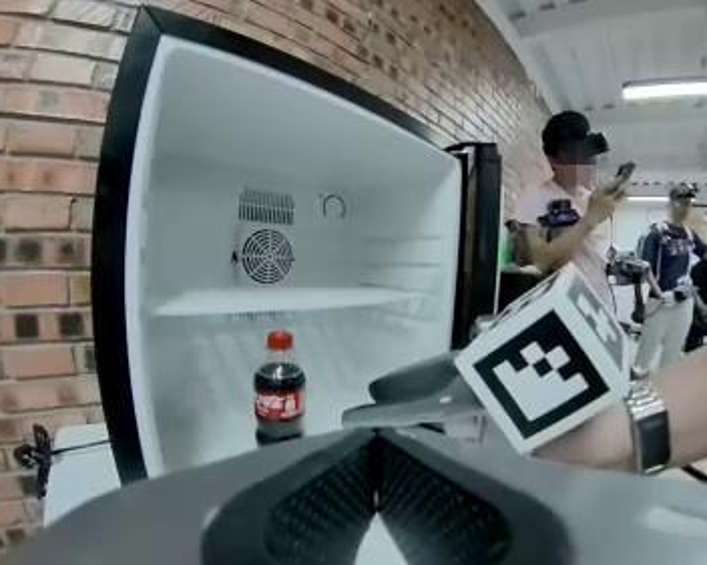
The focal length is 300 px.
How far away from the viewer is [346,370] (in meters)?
0.563

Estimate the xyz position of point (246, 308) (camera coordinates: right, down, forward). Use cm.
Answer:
(-9.6, 2.3, 26.4)

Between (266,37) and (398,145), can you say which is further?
(266,37)

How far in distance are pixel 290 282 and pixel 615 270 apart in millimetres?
1201

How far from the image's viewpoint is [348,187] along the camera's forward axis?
525 millimetres

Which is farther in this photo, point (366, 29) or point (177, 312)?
point (366, 29)

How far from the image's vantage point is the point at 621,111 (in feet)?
7.648

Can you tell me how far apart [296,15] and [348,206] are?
1.774 ft

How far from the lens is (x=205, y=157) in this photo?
1.225ft

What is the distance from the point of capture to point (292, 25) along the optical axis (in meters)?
0.598

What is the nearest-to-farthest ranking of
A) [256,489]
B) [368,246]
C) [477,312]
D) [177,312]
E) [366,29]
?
1. [256,489]
2. [177,312]
3. [477,312]
4. [368,246]
5. [366,29]

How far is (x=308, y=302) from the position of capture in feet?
1.021

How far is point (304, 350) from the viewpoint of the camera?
1.668 ft

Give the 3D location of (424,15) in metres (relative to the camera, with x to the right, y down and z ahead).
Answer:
(0.258, -1.013, 0.907)

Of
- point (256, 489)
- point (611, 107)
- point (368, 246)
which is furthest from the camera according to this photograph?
point (611, 107)

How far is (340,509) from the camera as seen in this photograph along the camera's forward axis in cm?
8.3

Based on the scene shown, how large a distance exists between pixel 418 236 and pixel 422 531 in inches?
16.01

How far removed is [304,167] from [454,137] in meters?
0.905

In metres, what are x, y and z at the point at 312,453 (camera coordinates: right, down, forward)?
(-0.013, 0.054, 0.088)

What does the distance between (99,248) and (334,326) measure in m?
0.415

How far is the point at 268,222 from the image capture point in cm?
44.9

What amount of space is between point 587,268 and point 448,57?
995 mm
